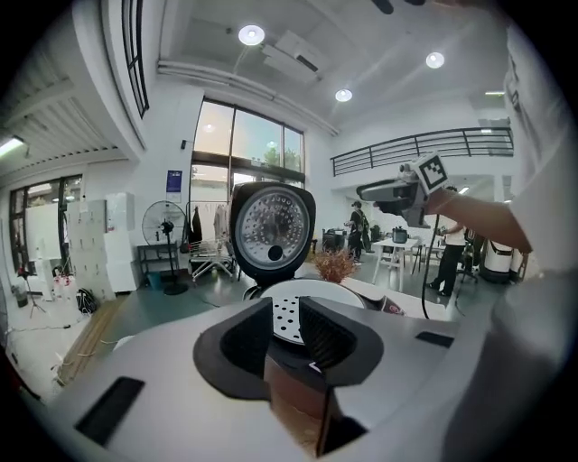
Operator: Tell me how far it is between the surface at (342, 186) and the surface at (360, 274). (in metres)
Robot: 3.329 m
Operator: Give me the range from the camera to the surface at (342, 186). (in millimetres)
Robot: 4756 mm
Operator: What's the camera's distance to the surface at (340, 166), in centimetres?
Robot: 478.3 cm
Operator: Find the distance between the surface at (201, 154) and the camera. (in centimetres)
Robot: 261.1 cm
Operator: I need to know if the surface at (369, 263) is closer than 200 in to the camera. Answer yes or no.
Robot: yes
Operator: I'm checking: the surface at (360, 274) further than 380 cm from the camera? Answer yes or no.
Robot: no
